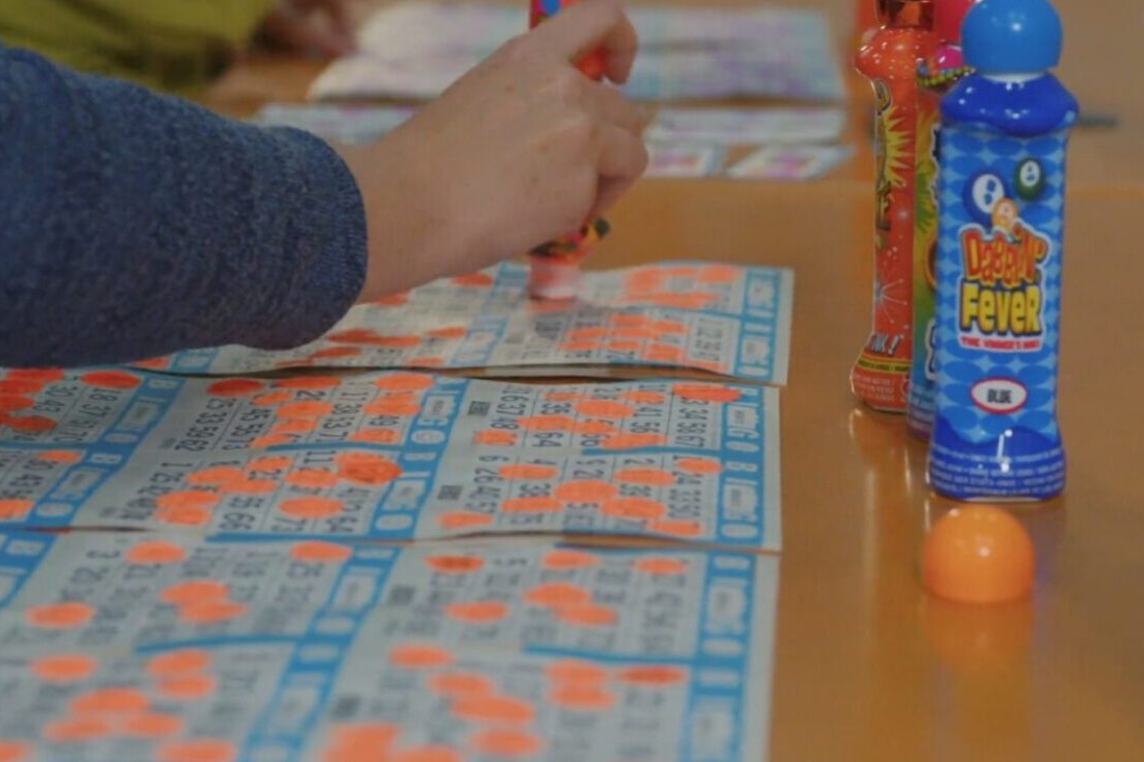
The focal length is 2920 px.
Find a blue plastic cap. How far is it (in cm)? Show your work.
Position in the image: (1012, 32)
Opposite edges: (962, 36), (1062, 28)
Span in pixels = √((1062 − 962)² + (36 − 28)²) = 100 px
Real span ≈ 2.7 cm
Depth = focal length × real span ÷ span in pixels = 2920 × 2.7 ÷ 100 = 78.8 cm
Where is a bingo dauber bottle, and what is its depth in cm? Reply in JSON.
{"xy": [999, 255], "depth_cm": 80.5}
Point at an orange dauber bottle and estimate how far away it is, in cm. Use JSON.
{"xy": [897, 168], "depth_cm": 88.3}
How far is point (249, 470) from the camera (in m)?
0.859
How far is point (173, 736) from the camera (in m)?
0.699
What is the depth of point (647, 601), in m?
0.764
